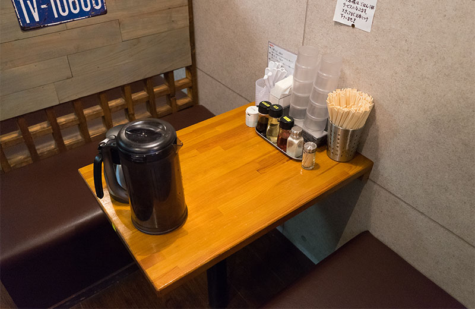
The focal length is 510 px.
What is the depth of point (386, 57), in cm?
134.9
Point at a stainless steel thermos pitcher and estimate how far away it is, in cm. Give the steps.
Location: (145, 174)
Endpoints: (127, 124), (166, 232)
Span in pixels = √((166 - 127)² + (232 - 124)²) = 115 px
Real span ≈ 27.2 cm
Distance from the camera = focal length · real span / span in pixels = 510 · 27.2 / 115 = 120.6 cm
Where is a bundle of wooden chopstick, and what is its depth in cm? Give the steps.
Location: (349, 107)
Endpoints: (326, 105), (370, 110)
Span in pixels = √((370 - 326)² + (110 - 105)²) = 44 px
Real span ≈ 12.2 cm
Distance from the camera = focal length · real span / span in pixels = 510 · 12.2 / 44 = 141.4 cm
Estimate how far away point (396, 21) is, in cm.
129.3
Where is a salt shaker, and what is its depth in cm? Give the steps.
Location: (295, 142)
Endpoints: (294, 157), (296, 125)
Span in pixels = √((296 - 294)² + (157 - 125)²) = 32 px
Real span ≈ 9.1 cm
Distance from the camera = focal length · real span / span in pixels = 510 · 9.1 / 32 = 145.0 cm
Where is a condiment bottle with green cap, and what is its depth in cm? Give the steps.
Location: (274, 122)
Endpoints: (271, 141), (276, 104)
Span in pixels = √((276 - 271)² + (141 - 104)²) = 37 px
Real span ≈ 11.3 cm
Distance from the camera = focal length · real span / span in pixels = 510 · 11.3 / 37 = 155.8 cm
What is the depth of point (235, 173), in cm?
143.3
